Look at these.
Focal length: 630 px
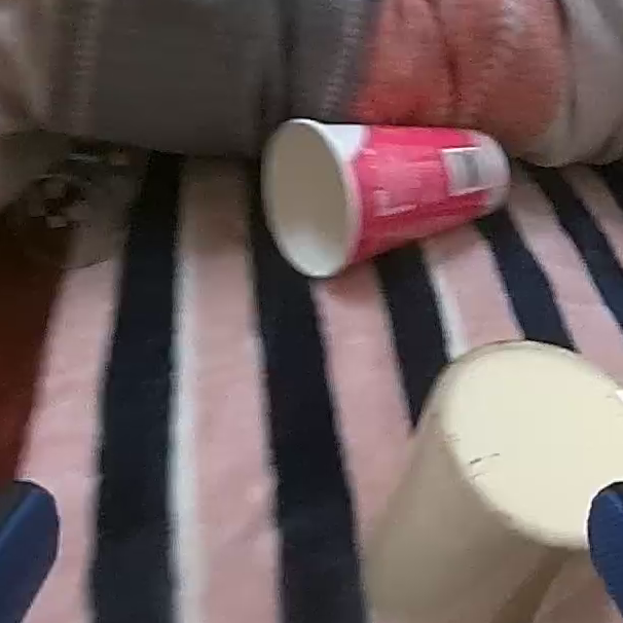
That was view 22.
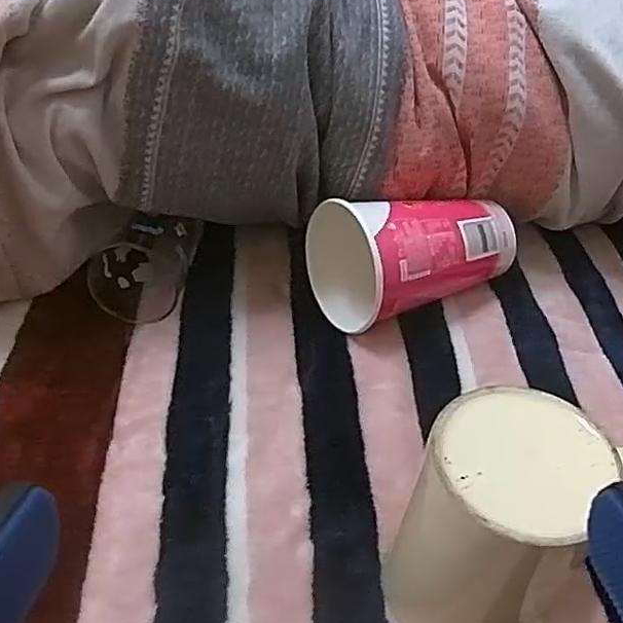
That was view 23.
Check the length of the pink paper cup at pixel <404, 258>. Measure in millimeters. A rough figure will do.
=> Approximately 138 mm
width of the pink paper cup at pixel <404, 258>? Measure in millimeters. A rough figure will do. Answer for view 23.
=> Approximately 67 mm
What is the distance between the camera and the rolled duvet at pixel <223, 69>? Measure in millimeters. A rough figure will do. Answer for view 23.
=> Approximately 319 mm
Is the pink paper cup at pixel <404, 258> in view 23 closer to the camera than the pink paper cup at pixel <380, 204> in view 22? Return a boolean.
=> False
